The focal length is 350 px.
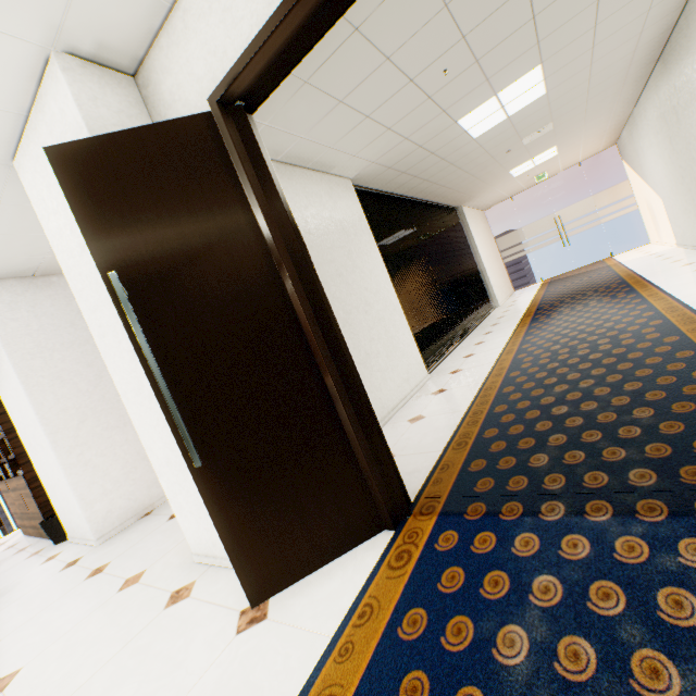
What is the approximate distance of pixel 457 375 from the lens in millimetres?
4539

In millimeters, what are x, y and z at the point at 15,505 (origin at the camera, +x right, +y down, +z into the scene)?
(-5034, 2381, 5273)

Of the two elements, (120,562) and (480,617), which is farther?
(120,562)

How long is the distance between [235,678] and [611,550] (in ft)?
5.14

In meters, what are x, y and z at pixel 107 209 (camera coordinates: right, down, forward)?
(-1.16, -0.67, 1.67)

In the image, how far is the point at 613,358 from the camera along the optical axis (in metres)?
3.03

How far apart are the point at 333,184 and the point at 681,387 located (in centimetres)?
394

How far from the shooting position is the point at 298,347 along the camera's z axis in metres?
1.88

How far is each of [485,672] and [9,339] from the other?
15.8 ft

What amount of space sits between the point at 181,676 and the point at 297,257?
204 cm

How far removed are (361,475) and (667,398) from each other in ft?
6.27

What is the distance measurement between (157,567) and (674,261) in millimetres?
8577

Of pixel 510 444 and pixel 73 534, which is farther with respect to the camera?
pixel 73 534

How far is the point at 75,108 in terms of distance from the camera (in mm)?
1793

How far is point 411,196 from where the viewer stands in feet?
22.4

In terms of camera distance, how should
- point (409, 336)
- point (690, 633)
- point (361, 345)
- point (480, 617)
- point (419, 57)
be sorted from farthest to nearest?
point (409, 336), point (361, 345), point (419, 57), point (480, 617), point (690, 633)

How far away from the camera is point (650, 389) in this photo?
228cm

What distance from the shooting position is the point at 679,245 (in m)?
7.31

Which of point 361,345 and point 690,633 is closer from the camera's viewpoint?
point 690,633

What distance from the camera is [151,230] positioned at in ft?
5.65

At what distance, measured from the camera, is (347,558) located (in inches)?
73.7

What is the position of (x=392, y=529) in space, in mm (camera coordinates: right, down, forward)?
(246, 1012, 1944)

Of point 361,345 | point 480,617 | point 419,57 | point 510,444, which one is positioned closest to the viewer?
point 480,617
